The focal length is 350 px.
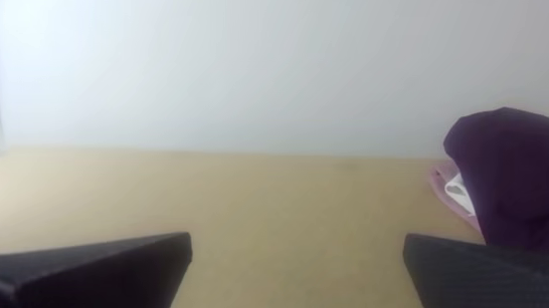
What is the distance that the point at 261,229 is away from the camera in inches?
15.01

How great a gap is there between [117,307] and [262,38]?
63.9 cm

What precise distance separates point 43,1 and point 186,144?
0.652 metres

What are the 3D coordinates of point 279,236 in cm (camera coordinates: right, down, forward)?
(0.4, 8.9, 36.5)

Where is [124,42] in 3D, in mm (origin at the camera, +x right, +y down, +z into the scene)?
(-364, -265, 743)

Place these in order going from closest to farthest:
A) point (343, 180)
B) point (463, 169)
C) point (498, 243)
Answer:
1. point (498, 243)
2. point (463, 169)
3. point (343, 180)

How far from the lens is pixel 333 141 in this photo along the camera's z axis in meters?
0.683

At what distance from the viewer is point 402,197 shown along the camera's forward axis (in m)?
0.422

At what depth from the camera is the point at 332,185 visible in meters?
0.474

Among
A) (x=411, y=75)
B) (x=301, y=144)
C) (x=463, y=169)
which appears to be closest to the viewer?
(x=463, y=169)

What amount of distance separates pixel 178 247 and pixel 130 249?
0.093 ft

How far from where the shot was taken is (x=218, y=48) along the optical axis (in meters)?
0.683

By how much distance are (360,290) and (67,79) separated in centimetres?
93.0

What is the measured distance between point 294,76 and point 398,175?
11.48 inches

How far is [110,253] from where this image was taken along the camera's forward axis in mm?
68

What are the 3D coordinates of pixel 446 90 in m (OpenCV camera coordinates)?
(0.323, -0.121, 0.586)

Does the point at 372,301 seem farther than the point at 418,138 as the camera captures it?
No

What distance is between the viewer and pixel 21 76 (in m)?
0.908

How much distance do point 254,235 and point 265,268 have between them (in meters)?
0.061

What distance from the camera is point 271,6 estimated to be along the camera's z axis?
62.3 cm

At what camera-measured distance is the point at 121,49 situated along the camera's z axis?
0.752m

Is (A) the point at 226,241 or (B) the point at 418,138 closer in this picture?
(A) the point at 226,241

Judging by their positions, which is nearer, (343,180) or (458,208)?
(458,208)
